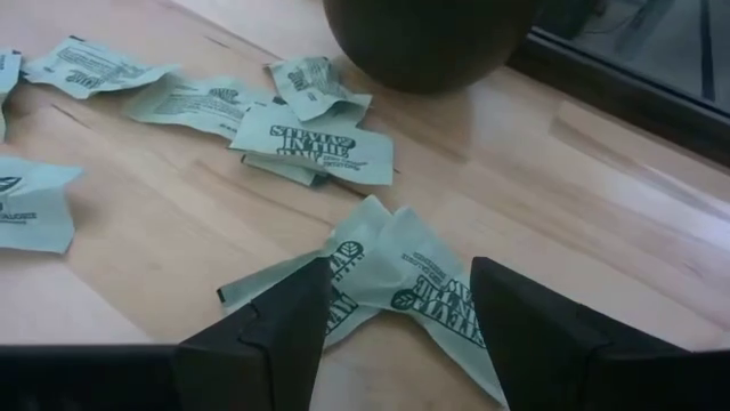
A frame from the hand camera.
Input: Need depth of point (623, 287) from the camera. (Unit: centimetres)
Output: 13.6 centimeters
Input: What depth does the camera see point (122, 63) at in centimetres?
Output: 16.5 centimeters
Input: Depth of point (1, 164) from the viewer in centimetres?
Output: 11.4 centimeters
